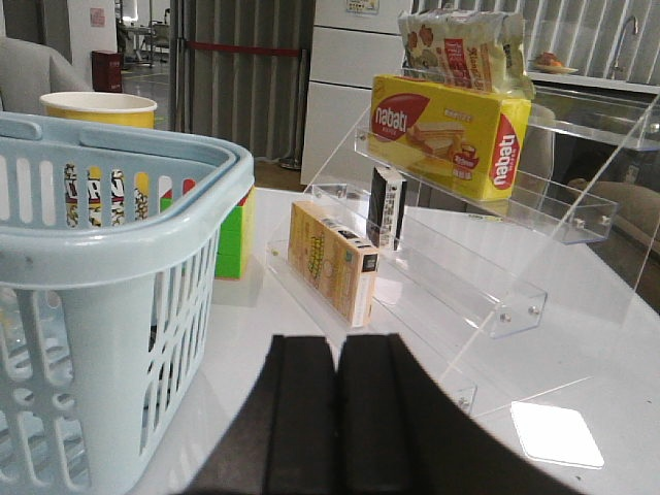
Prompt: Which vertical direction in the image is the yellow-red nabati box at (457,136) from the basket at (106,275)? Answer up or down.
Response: up

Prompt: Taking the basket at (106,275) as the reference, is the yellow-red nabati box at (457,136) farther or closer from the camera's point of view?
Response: farther

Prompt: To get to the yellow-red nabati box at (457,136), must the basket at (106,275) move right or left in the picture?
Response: right

